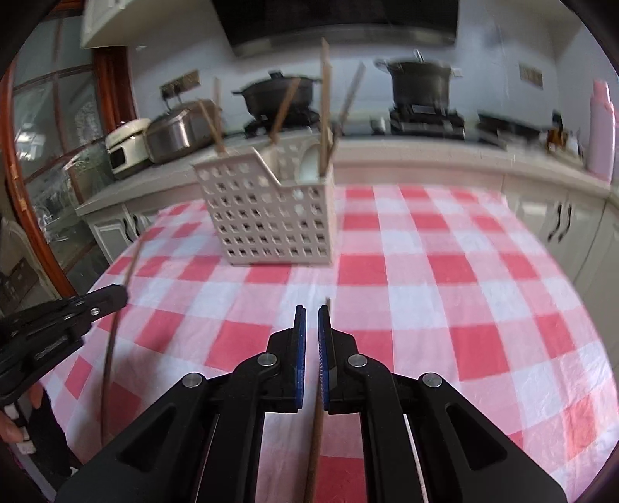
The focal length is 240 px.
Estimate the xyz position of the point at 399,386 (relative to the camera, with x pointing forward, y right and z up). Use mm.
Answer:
(70, 30, -45)

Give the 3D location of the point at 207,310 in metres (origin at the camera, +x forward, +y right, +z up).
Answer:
(0.250, -0.119, -0.063)

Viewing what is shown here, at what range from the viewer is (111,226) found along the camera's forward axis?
693 mm

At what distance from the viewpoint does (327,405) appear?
2.65 inches

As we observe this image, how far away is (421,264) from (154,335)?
331mm

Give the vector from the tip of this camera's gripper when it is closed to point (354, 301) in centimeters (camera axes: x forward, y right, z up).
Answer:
(10.8, 4.3, -1.0)

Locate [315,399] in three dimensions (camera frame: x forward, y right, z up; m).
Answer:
(0.160, 0.004, -0.111)

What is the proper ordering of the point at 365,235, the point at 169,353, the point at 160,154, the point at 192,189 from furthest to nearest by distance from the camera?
the point at 160,154
the point at 192,189
the point at 365,235
the point at 169,353

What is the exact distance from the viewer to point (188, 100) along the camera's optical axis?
2.944 ft

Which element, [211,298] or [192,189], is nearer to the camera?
[211,298]

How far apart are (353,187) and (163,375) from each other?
0.472 meters

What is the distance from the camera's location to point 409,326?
20.2 cm

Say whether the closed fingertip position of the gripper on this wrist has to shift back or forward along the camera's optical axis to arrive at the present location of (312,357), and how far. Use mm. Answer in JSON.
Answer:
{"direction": "forward", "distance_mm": 63}

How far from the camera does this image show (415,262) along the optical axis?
27.2 cm

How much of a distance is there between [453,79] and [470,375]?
1.133 metres

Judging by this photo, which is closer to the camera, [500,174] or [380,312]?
[380,312]

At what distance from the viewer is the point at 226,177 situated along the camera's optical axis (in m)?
0.233

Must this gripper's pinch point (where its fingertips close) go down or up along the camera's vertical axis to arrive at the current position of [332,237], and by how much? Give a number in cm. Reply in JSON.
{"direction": "up", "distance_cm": 5.8}

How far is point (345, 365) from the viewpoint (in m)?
0.078

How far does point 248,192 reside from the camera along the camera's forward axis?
0.790 feet

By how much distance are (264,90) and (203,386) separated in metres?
0.725

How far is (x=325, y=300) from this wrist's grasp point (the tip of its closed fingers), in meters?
0.117

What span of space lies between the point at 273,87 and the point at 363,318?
2.134 feet

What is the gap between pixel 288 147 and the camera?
27.9cm

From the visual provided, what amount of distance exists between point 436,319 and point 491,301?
76mm

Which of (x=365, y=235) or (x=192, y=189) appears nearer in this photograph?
(x=365, y=235)

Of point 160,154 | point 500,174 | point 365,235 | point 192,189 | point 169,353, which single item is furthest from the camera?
point 160,154
